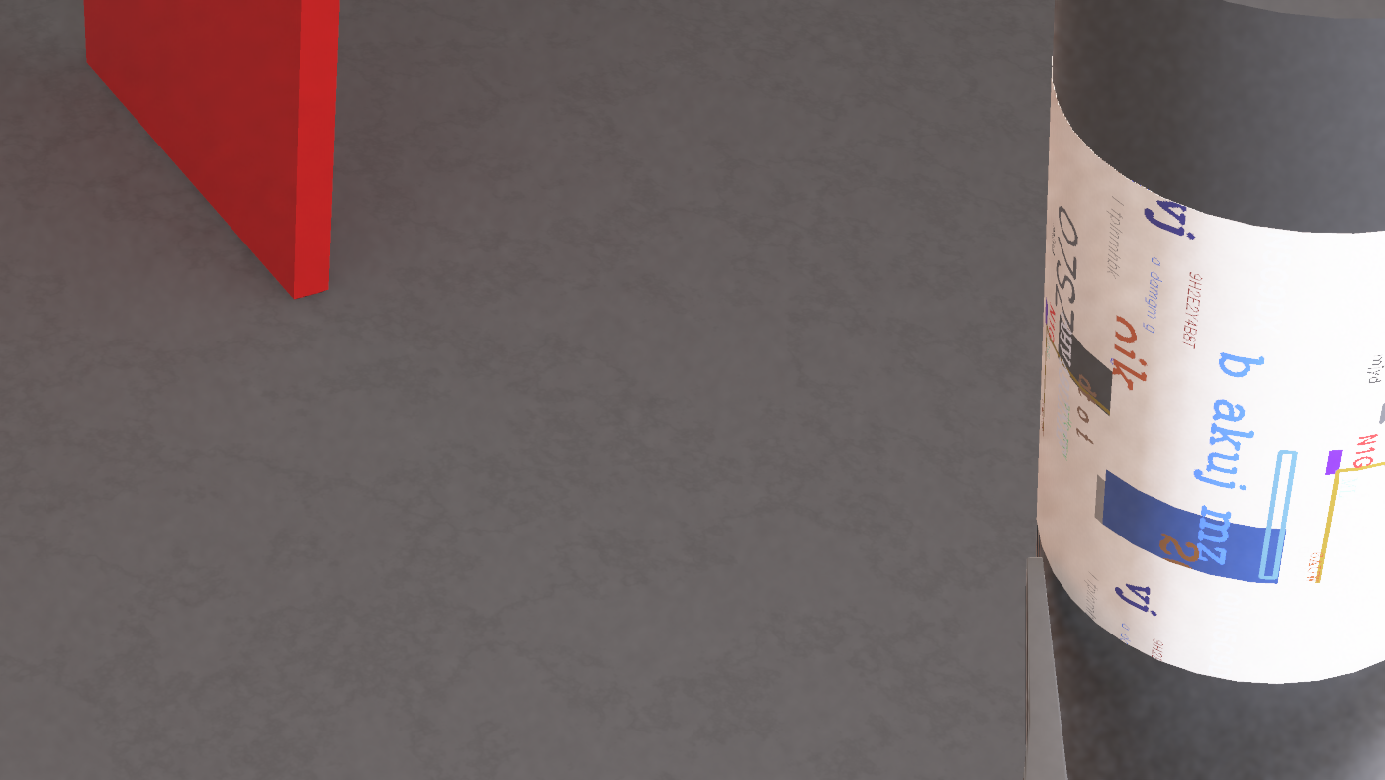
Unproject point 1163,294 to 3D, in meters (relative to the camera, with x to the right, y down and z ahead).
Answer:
(0.079, -0.016, 0.341)

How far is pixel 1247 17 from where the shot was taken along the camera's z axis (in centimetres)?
29.6

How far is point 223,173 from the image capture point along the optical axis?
199.5cm

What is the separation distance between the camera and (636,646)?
1642 millimetres

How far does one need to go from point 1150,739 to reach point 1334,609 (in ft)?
0.189

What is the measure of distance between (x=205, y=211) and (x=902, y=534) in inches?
30.74

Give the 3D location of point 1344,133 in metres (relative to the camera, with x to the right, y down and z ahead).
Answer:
(0.098, -0.039, 0.304)

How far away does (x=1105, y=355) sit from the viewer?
0.363m

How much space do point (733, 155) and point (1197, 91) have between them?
1.972 meters

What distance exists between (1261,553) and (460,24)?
2135 mm

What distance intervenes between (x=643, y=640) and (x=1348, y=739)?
1.253 m

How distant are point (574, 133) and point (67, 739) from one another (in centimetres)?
100.1

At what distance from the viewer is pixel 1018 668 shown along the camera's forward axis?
1684 mm

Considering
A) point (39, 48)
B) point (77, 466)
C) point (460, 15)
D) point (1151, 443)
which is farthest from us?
point (460, 15)

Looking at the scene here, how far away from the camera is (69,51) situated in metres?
2.245

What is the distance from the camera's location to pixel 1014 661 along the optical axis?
66.54 inches

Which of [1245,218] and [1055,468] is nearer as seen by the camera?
[1245,218]

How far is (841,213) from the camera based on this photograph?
2.206 metres

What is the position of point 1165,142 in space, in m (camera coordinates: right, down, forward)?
(0.075, -0.039, 0.320)

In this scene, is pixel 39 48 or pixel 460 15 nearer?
pixel 39 48

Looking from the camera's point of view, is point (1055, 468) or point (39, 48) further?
point (39, 48)

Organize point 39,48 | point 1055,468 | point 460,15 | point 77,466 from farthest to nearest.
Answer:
point 460,15
point 39,48
point 77,466
point 1055,468

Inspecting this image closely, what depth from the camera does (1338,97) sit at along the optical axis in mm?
300
